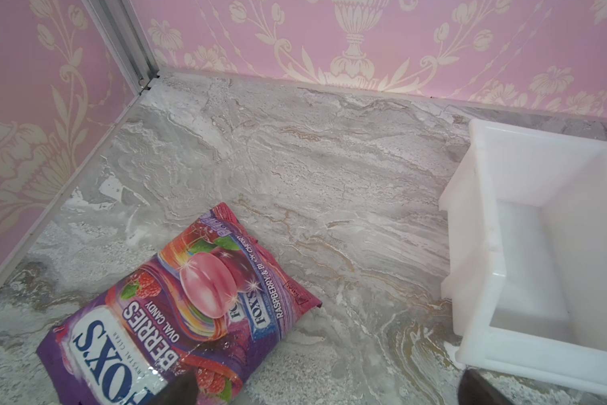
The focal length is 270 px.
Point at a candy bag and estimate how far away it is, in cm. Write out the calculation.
Position in the image: (179, 303)
Endpoints: (116, 283), (230, 400)
Span in pixels = √((230 - 116)² + (400 - 283)²) = 163 px
True span ≈ 11.6 cm
Depth = focal length × true span / span in pixels = 270 × 11.6 / 163 = 19.2 cm
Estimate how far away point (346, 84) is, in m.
0.41
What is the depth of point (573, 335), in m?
0.22
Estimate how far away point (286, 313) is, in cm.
19.9
